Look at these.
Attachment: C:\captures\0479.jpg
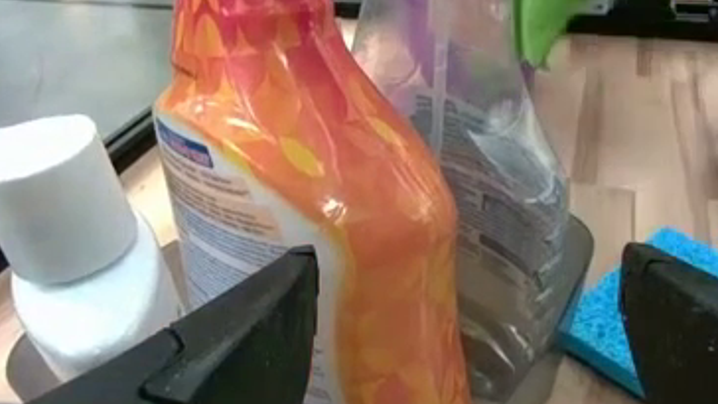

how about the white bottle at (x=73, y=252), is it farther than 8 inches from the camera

No.

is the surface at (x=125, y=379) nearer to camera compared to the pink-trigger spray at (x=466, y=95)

Yes.

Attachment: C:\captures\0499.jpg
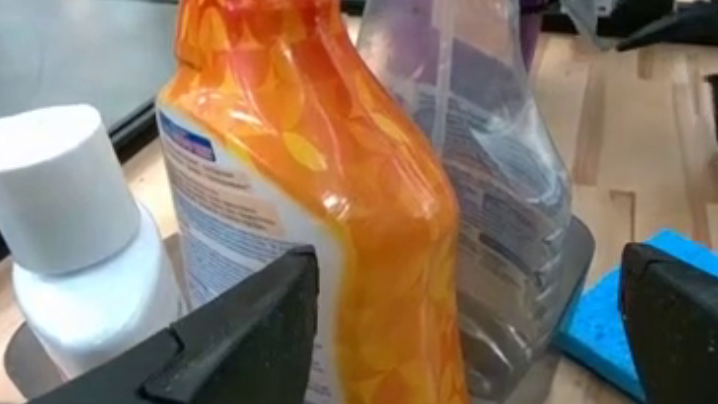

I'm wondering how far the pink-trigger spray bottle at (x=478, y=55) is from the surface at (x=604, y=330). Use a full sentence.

The actual distance between the surface at (x=604, y=330) and the pink-trigger spray bottle at (x=478, y=55) is close to 6.1 inches.

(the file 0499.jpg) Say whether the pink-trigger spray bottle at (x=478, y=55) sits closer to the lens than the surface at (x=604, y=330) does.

Yes.

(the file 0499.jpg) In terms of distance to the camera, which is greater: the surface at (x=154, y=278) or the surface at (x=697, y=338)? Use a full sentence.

Of the surface at (x=154, y=278) and the surface at (x=697, y=338), the more distant from the viewpoint is the surface at (x=154, y=278).

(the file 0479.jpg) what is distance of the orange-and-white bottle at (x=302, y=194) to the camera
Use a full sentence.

Looking through the camera, the orange-and-white bottle at (x=302, y=194) is about 7.3 inches away.

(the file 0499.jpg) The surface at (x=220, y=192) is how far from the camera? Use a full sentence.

Measured from the camera, the surface at (x=220, y=192) is 8.1 inches away.

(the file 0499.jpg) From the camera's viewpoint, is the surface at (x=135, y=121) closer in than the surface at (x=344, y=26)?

No.

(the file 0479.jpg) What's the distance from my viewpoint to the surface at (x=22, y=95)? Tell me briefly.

The depth of the surface at (x=22, y=95) is 105.6 inches.

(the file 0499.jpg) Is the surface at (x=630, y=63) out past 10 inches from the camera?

Yes.

